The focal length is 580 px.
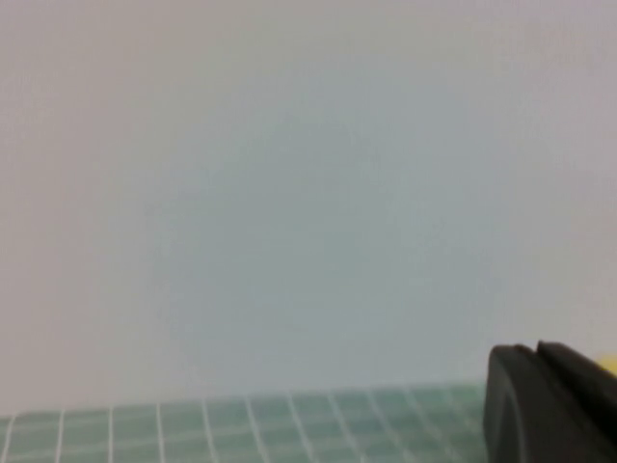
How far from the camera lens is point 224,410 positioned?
2.066 ft

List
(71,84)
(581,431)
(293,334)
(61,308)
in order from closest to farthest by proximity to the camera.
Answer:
(581,431) → (71,84) → (61,308) → (293,334)

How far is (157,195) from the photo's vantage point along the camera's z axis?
1.750 feet

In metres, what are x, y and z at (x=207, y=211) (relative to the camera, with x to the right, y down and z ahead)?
(-0.097, -0.025, 0.551)

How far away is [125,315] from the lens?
0.569m

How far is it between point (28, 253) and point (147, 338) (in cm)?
13.9

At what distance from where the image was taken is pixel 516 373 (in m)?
0.098

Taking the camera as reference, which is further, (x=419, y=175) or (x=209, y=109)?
(x=419, y=175)

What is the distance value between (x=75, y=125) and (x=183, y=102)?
9.1cm

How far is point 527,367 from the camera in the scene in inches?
3.92

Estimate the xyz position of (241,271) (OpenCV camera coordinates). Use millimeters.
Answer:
(-69, 34, 584)

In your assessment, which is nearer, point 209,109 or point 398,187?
point 209,109

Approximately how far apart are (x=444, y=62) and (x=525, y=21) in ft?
0.286

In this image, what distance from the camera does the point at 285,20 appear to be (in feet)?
1.658

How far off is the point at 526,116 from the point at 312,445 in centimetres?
39.8

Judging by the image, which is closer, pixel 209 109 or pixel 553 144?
pixel 209 109

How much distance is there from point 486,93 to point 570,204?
17.7 centimetres

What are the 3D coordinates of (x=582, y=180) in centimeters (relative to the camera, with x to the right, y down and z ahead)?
(29.9, -6.3, 65.1)

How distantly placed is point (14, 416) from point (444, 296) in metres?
0.465

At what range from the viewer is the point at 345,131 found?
1.827ft

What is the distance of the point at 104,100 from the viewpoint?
492 millimetres

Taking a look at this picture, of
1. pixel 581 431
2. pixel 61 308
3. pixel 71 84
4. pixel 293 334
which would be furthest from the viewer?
pixel 293 334

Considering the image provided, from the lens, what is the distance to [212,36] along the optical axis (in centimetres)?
49.5
